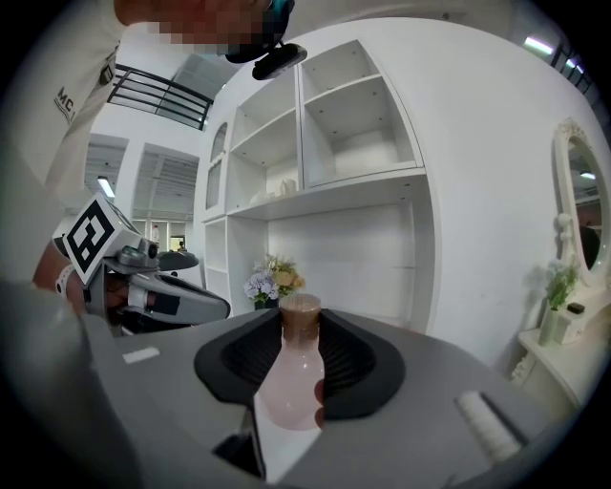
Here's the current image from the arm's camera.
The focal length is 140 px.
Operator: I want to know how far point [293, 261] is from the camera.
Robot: about 70.5 cm
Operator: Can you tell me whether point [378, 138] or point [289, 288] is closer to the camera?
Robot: point [378, 138]
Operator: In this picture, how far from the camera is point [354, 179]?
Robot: about 31.9 cm
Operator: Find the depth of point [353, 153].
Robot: about 51.4 cm
